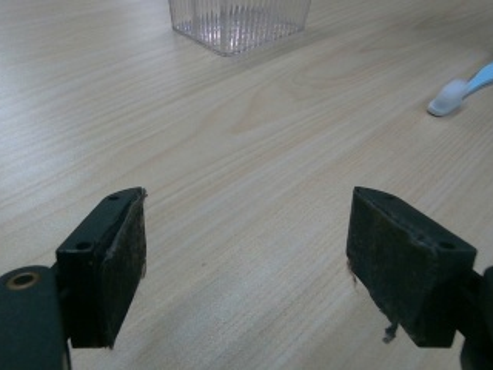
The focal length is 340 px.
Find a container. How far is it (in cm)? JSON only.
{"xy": [233, 26], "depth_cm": 25.1}
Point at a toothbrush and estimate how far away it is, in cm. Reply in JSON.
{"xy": [459, 88], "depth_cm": 21.5}
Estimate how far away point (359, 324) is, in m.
0.120
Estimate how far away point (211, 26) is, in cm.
25.9
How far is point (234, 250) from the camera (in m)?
0.141
